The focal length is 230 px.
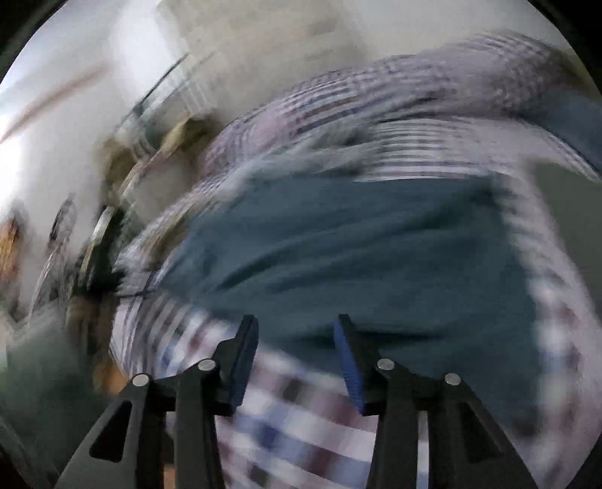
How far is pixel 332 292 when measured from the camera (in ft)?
0.70

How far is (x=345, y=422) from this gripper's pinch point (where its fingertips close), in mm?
88

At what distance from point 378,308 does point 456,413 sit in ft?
0.46

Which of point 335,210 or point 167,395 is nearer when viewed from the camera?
point 167,395

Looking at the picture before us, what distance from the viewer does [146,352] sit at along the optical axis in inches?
11.94

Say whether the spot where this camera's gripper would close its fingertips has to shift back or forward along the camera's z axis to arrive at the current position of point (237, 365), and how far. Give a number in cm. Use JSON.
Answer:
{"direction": "back", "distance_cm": 4.7}

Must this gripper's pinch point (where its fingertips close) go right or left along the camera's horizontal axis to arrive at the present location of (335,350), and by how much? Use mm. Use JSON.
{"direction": "right", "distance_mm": 31}

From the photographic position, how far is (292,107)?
2.537 feet

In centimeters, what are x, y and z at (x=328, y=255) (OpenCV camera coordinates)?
(3.4, -0.5, 24.8)

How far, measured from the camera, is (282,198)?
15.09 inches

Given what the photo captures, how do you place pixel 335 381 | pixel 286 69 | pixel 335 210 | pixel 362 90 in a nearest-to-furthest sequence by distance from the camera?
pixel 335 381
pixel 335 210
pixel 362 90
pixel 286 69

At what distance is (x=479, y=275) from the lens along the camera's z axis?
0.16m

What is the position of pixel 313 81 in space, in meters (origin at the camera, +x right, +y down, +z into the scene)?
(0.072, -0.787, 0.792)

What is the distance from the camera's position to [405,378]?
0.07 m

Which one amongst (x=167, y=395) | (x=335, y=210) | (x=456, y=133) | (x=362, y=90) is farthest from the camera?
(x=362, y=90)

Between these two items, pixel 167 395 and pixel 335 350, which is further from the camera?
pixel 335 350

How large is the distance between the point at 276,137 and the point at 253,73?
76.6 centimetres

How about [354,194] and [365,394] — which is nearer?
[365,394]

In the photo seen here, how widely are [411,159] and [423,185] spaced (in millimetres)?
175

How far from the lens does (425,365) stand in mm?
137

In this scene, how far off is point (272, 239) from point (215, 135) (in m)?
1.60

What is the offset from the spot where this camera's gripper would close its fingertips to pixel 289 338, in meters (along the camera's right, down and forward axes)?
(-0.008, 0.033, 0.072)

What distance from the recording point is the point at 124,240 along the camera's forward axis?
1448 millimetres

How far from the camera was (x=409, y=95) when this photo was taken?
1.761 feet

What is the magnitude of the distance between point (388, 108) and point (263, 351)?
795 millimetres

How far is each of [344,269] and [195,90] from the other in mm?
1936

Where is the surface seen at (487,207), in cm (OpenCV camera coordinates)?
(21.9, -6.2, 19.5)
